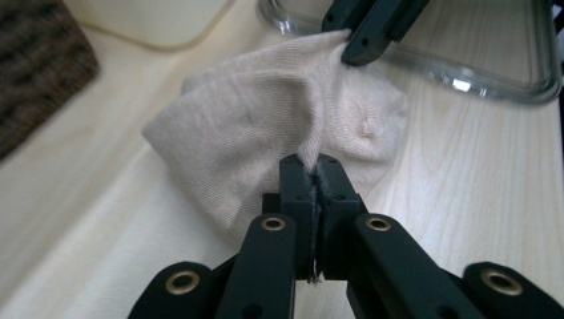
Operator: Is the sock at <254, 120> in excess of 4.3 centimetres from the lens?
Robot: yes
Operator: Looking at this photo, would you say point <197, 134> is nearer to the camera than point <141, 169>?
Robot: yes
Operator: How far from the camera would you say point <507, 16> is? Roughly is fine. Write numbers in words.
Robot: twenty-two centimetres
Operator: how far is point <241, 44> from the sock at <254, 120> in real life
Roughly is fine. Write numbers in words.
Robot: eleven centimetres
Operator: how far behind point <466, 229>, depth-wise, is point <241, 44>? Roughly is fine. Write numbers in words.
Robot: five centimetres
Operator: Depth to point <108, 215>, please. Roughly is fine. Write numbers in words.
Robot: thirteen centimetres
